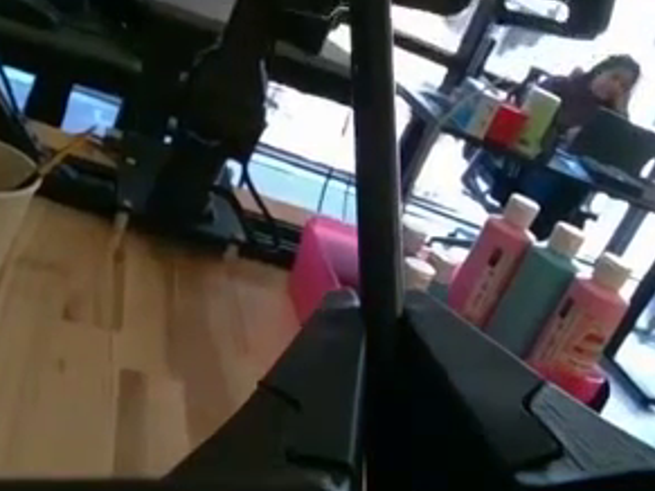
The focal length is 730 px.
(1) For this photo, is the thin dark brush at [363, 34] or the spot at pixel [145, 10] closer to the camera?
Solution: Comparing the thin dark brush at [363, 34] with the spot at pixel [145, 10], the nearer to the camera is the thin dark brush at [363, 34].
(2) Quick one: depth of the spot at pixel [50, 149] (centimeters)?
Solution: The spot at pixel [50, 149] sits 67.8 centimeters from the camera.
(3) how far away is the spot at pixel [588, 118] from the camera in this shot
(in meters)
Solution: The distance between the lens and the spot at pixel [588, 118] is 2.759 meters.
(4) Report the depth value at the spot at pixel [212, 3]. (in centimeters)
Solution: The spot at pixel [212, 3] is at a depth of 100.9 centimeters.
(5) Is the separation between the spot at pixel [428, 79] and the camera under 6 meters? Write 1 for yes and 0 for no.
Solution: 1
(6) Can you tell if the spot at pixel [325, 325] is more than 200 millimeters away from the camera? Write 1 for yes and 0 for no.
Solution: 0
